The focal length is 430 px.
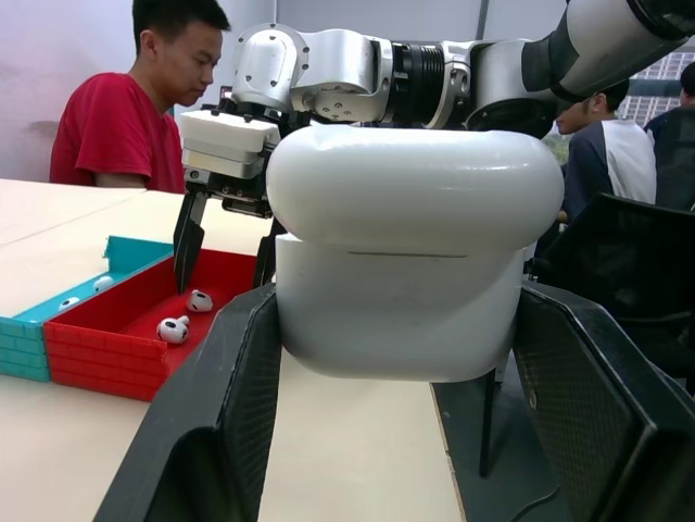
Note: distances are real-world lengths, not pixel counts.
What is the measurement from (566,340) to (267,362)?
2.10 inches

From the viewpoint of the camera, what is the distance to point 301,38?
0.303 metres

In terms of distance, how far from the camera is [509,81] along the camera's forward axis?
308mm

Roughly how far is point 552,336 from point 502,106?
28.1 cm

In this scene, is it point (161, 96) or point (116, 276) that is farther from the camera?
point (161, 96)

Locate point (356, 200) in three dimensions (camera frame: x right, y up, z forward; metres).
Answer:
(0.002, 0.011, 0.072)

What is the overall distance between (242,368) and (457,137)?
0.172 ft

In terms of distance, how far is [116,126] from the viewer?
2.920 feet

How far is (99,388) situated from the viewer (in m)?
0.241

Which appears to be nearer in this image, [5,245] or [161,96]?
[5,245]

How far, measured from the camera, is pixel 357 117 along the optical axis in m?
0.328

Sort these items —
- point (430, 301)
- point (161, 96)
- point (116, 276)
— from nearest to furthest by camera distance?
point (430, 301) < point (116, 276) < point (161, 96)

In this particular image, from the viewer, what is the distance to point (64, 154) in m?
0.914

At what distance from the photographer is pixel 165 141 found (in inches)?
39.56

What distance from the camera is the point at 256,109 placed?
0.288m

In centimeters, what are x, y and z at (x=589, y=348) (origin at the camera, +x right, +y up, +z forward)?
(3.8, -1.3, 6.7)

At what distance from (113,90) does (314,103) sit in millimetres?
786

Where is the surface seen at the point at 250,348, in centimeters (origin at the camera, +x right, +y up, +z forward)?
(-1.6, -1.4, 7.2)

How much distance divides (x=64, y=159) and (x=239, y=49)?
81.9cm

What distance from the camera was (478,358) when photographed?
0.087m

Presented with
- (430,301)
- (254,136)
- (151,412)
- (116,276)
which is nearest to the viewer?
(151,412)

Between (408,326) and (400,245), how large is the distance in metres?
0.019
